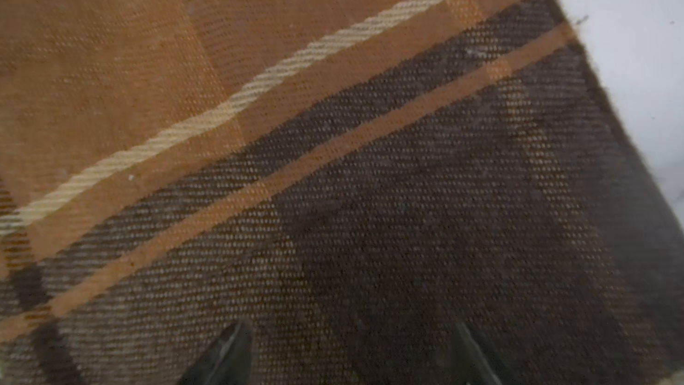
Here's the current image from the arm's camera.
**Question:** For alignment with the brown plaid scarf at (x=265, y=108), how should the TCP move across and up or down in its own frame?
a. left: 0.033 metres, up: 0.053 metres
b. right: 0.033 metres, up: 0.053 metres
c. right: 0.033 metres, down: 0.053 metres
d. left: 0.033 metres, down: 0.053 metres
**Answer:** a. left: 0.033 metres, up: 0.053 metres

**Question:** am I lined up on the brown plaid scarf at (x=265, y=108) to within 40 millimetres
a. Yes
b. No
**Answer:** b. No

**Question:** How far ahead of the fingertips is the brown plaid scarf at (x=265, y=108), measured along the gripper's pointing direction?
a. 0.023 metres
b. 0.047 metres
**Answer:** b. 0.047 metres

